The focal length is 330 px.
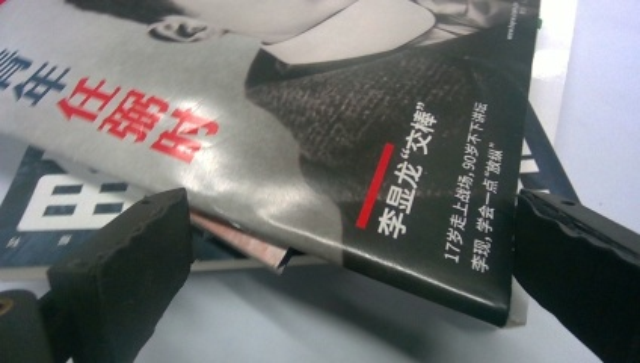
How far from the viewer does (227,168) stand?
0.089 metres

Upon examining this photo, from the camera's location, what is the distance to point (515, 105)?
100 millimetres

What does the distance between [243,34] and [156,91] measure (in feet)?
0.128

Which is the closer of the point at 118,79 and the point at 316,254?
the point at 316,254

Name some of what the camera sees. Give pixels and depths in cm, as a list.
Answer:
- darker magazine [67,203]: 10.2 cm

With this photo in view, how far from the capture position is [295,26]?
0.123m

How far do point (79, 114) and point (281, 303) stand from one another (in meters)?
0.086

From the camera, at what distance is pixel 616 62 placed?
0.175 meters

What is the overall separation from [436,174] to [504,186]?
18 millimetres

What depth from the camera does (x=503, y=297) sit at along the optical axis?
2.82 inches

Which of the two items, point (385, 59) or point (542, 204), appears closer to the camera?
point (542, 204)

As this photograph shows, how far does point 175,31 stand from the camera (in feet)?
0.394

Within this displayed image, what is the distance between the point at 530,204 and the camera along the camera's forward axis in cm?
7.4

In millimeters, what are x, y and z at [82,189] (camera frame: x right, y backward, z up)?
(-76, -104, -3)

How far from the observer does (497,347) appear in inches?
4.05

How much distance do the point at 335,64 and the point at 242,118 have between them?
37 mm

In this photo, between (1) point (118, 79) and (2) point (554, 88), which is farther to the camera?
(2) point (554, 88)

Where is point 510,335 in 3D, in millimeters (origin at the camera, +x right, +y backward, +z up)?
(61, -104, -49)
